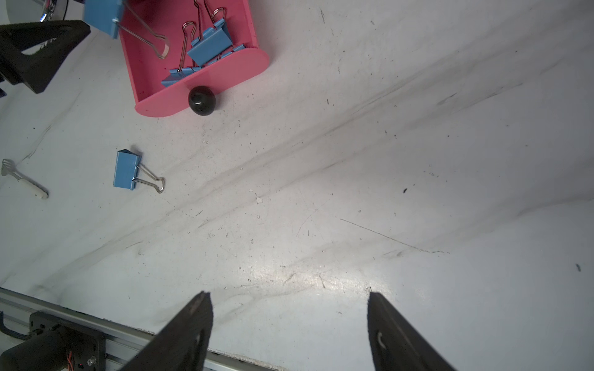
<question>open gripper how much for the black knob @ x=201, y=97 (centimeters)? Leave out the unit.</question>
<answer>2.9</answer>
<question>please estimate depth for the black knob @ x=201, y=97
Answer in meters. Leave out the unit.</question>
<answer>0.234</answer>
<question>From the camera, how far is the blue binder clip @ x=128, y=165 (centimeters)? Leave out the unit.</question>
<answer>29.6</answer>
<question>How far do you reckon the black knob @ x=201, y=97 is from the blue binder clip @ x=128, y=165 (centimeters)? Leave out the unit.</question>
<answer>15.8</answer>
